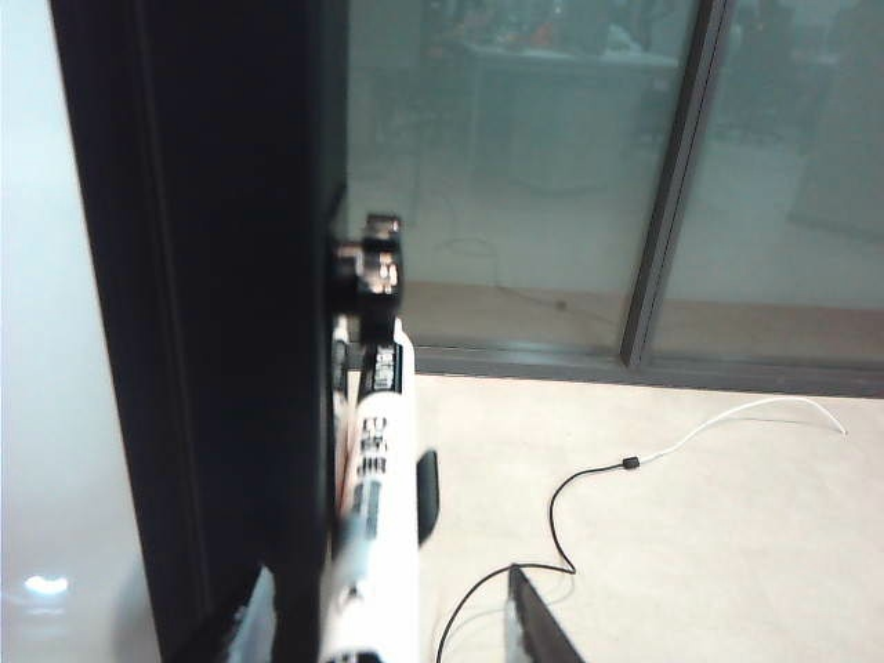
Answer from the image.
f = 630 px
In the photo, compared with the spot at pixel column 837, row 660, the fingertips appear higher.
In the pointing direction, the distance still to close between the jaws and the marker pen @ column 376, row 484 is 2.6 cm.
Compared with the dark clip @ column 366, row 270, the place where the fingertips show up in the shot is lower.
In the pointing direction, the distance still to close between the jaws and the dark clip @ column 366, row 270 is 2.6 cm.
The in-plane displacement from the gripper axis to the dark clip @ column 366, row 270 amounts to 0.5 cm to the left and 3.9 cm up.
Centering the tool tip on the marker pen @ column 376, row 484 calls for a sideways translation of 0.6 cm to the left.
